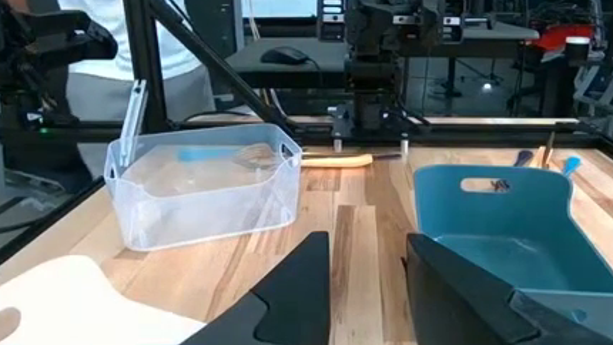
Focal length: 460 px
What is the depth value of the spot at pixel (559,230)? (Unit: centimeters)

approximately 41.4 cm

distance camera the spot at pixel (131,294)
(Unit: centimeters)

approximately 40.4 cm

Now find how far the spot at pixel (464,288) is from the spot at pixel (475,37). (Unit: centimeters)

approximately 109.1 cm

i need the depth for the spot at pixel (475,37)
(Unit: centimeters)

approximately 104.8 cm

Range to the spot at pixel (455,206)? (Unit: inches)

approximately 17.6 in

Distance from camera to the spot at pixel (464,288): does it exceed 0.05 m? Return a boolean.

true

